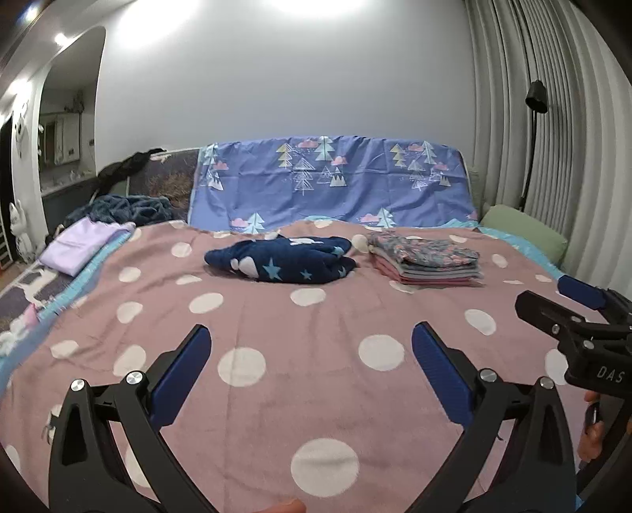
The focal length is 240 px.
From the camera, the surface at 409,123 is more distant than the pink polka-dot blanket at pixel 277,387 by 36.6in.
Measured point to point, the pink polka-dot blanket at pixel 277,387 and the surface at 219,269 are 17.8in apart.
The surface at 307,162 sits 44.2in from the camera.
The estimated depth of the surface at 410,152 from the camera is 45.7in.
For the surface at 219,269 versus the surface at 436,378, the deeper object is the surface at 219,269.
